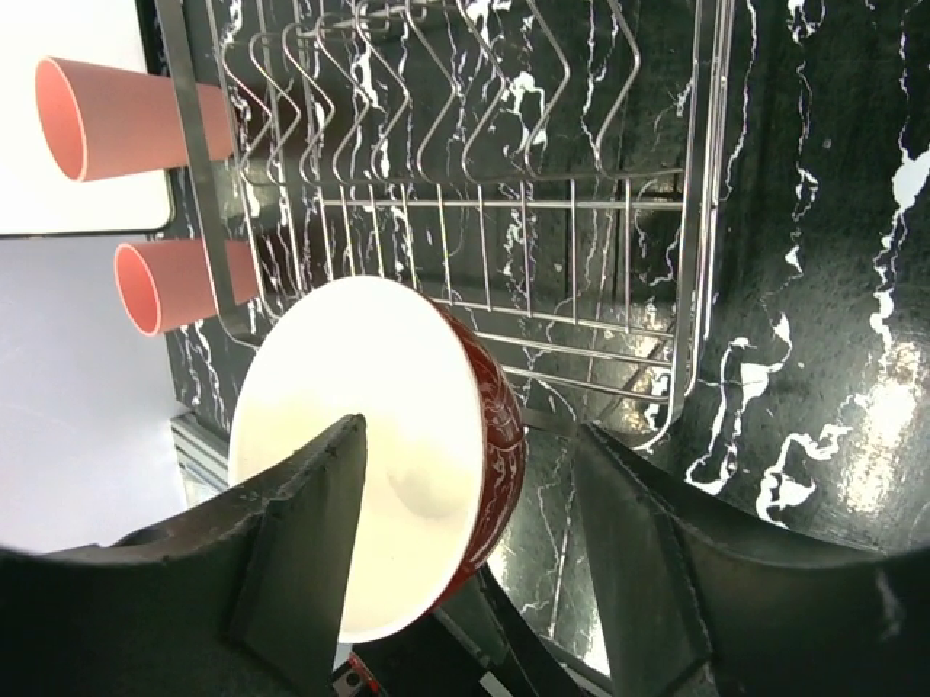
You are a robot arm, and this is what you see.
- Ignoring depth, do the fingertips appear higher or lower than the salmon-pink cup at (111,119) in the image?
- Lower
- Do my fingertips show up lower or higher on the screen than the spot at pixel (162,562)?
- Higher
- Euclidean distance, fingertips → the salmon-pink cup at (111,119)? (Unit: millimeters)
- Approximately 411 millimetres
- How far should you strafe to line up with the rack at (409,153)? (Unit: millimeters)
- Left by 39 millimetres
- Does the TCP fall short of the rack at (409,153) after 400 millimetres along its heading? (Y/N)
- N
